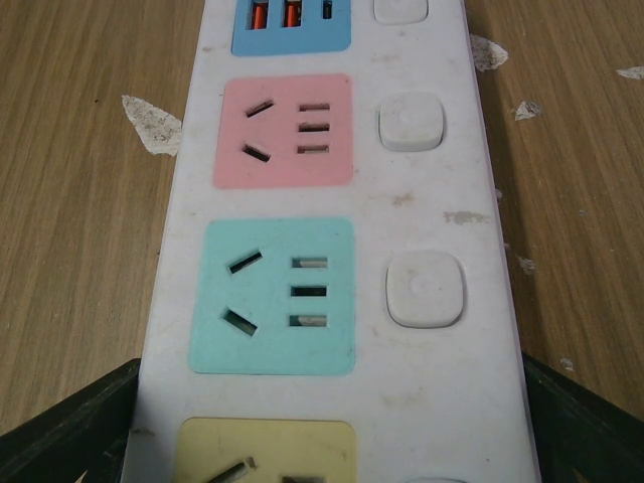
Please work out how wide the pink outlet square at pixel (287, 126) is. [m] 0.033 m
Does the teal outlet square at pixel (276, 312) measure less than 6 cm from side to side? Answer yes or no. yes
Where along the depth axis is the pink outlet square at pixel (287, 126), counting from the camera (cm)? 9.7 cm
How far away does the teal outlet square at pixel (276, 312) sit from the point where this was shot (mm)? 80 mm
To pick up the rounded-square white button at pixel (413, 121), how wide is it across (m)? 0.015 m
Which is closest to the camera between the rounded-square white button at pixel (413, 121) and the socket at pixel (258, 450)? the socket
